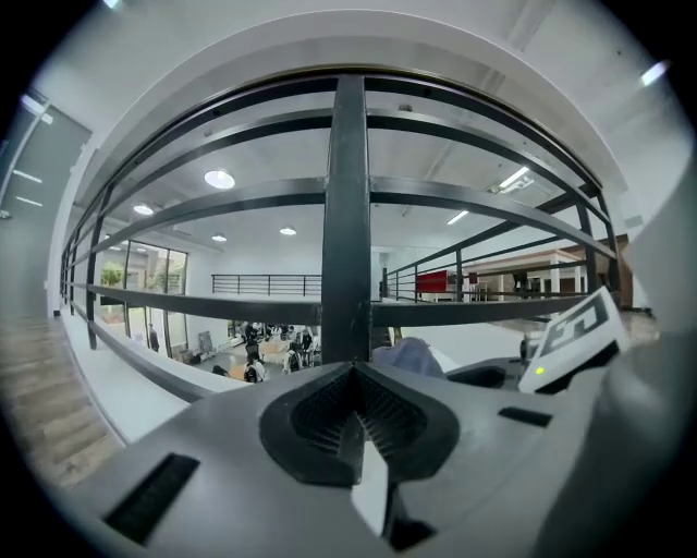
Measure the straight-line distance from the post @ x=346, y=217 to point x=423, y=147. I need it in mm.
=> about 4441 mm
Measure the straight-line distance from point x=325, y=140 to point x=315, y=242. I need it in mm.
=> about 4179 mm
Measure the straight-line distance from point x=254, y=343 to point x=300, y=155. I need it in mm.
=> about 6525 mm
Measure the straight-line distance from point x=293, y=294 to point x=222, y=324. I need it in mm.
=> about 4938 mm
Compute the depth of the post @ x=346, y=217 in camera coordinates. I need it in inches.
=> about 8.3 in
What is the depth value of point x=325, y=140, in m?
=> about 3.013 m
